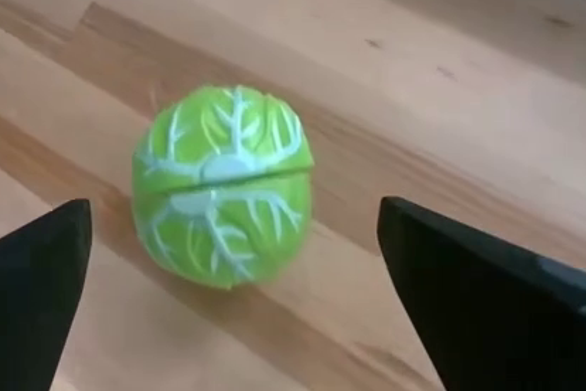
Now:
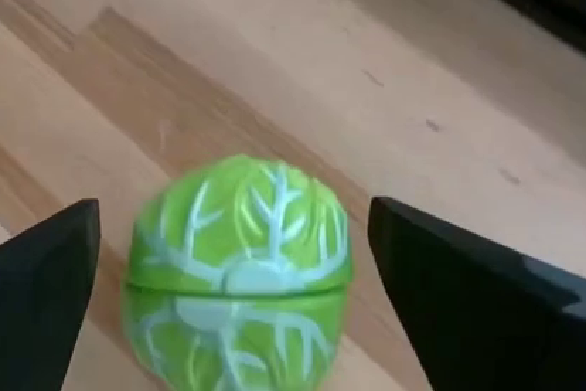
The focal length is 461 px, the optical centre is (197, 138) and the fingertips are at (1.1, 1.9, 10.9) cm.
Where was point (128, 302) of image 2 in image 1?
[137, 212]
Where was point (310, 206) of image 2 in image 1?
[263, 110]
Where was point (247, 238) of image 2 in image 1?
[214, 140]
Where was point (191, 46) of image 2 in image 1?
[165, 20]
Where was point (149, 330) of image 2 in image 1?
[155, 228]
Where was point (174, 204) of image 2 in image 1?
[157, 127]
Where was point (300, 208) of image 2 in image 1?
[255, 113]
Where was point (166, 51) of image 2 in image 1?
[147, 30]
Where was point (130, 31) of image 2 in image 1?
[115, 19]
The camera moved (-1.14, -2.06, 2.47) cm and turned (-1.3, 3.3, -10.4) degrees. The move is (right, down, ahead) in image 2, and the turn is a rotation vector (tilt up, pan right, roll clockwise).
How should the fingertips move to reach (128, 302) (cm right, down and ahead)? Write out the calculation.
Match in image 1: (137, 212)
Lens distortion: small
Corrected for the turn = (137, 212) rotated by (1.3, -3.3, 10.4) degrees = (99, 188)
Parallax in y = 188 - 302 = -114 px
Pixels from centre = 188 - 138 = 50 px
Depth = (focal length * move down - pixels from centre * move ahead) / parallax = (461 * (-2.06) - 50 * 2.47) / (-114) = (-949.66 - 123.5) / (-114) = -1073.16 / (-114) = 9.4 cm
Right of the camera = (x - centre x) * depth / focal length = (128 - 197) * 9.4 / 461 = -1.4 cm
Down from the camera = (y - centre y) * depth / focal length = (302 - 138) * 9.4 / 461 = 3.3 cm
From the fingertips = (right, down, depth) - fingertips = (-1.4, 3.3, 9.4) - (1.1, 1.9, 10.9) = (-2.5, 1.4, -1.5) cm
Between the fingers? maybe
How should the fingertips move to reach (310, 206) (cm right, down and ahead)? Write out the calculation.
Match in image 1: (263, 110)
Lens distortion: small
Corrected for the turn = (263, 110) rotated by (1.3, -3.3, 10.4) degrees = (241, 110)
Parallax in y = 110 - 206 = -96 px
Pixels from centre = 110 - 138 = -28 px
Depth = (focal length * move down - pixels from centre * move ahead) / parallax = (461 * (-2.06) - (-28) * 2.47) / (-96) = (-949.66 - (-69.16)) / (-96) = -880.5 / (-96) = 9.2 cm
Right of the camera = (x - centre x) * depth / focal length = (310 - 197) * 9.2 / 461 = 2.3 cm
Down from the camera = (y - centre y) * depth / focal length = (206 - 138) * 9.2 / 461 = 1.4 cm
From the fingertips = (right, down, depth) - fingertips = (2.3, 1.4, 9.2) - (1.1, 1.9, 10.9) = (1.2, -0.5, -1.7) cm
Between the fingers? maybe
